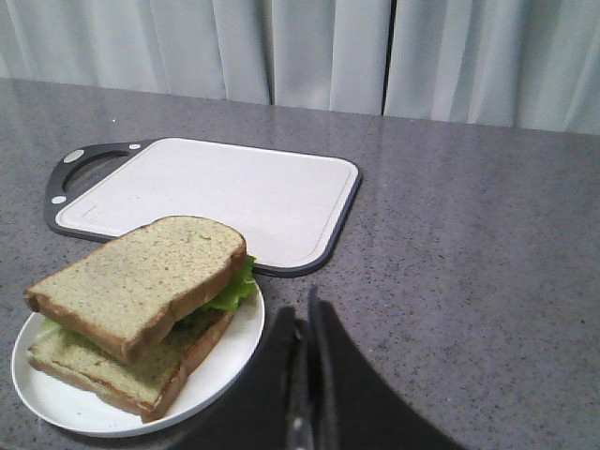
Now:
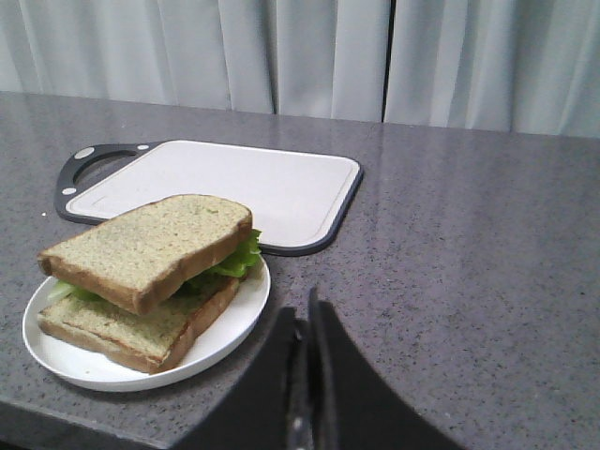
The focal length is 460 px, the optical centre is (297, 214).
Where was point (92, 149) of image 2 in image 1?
[82, 151]
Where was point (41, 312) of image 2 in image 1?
[30, 349]
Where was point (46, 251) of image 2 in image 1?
[32, 288]
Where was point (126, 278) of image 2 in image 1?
[114, 325]
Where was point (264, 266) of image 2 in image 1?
[259, 293]
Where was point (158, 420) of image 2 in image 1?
out of view
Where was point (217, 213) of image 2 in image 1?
[209, 241]
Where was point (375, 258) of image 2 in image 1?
[372, 279]
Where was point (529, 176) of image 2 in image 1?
[531, 181]
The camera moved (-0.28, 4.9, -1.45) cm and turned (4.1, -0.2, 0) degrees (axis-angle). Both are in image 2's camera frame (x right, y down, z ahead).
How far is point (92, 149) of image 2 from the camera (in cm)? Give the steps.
In image 1: (82, 151)
Lens distortion: small
Corrected for the turn = (82, 151) rotated by (-4.1, 0.2, 0) degrees = (85, 184)
Disparity in y = 184 - 149 = 35 px
Pixels from centre = 184 - 214 = -30 px
Depth = (focal length × move down - pixels from centre × move ahead) / disparity = (460 × 4.9 - (-30) × (-1.45)) / 35 = (2254 - 43.5) / 35 = 2210.5 / 35 = 63.2 cm
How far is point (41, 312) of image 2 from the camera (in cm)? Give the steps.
In image 1: (30, 349)
Lens distortion: small
Corrected for the turn = (30, 349) rotated by (-4.1, 0.2, 0) degrees = (26, 385)
Disparity in y = 385 - 312 = 73 px
Pixels from centre = 385 - 214 = 171 px
Depth = (focal length × move down - pixels from centre × move ahead) / disparity = (460 × 4.9 - 171 × (-1.45)) / 73 = (2254 - (-247.95)) / 73 = 2501.95 / 73 = 34.3 cm
